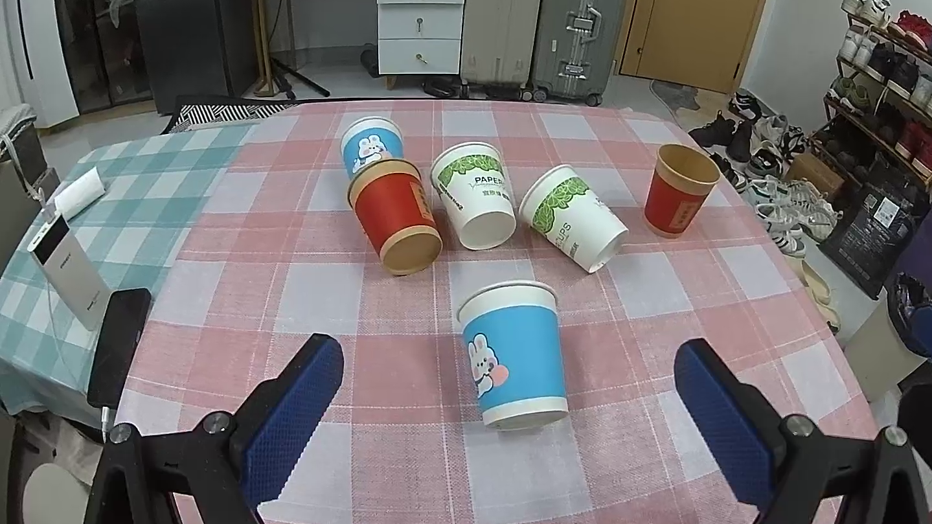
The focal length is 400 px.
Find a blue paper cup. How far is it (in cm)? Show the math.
Position in the image: (509, 320)
Opposite edges: (468, 360), (560, 350)
Apparent size = √((560 − 468)² + (360 − 350)²) = 93 px
True size ≈ 6.1 cm
Depth = focal length × true size ÷ apparent size = 400 × 6.1 ÷ 93 = 26.2 cm
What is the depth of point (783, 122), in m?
1.922
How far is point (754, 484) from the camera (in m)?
0.062
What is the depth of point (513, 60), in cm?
170.4
